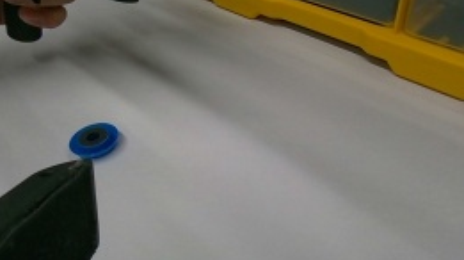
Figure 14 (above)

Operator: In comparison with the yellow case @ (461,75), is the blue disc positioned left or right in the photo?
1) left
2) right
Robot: 1
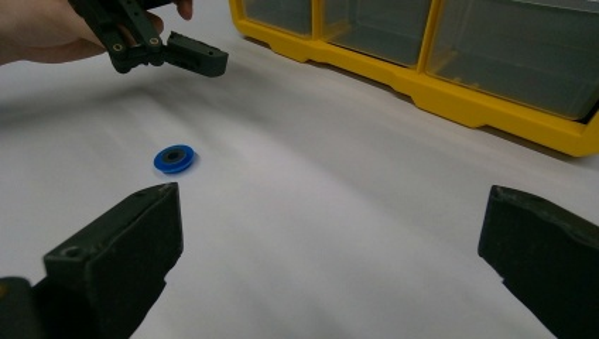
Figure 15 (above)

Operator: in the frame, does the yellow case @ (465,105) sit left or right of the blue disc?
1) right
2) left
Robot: 1
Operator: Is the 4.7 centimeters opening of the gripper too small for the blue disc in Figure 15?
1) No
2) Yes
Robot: 1
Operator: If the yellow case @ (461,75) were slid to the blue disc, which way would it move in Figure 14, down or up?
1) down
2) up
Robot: 1
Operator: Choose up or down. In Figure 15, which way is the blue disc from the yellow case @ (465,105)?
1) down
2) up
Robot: 1
